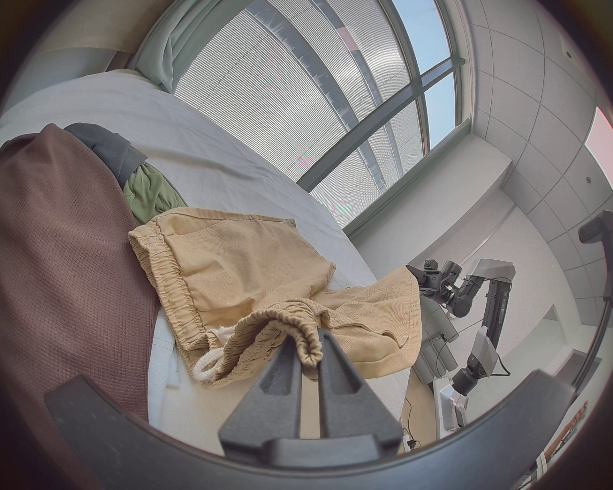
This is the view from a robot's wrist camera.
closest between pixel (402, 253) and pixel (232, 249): pixel (232, 249)
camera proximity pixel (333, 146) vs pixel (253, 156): pixel (253, 156)
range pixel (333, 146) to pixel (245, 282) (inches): 62.1
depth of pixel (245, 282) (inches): 8.0
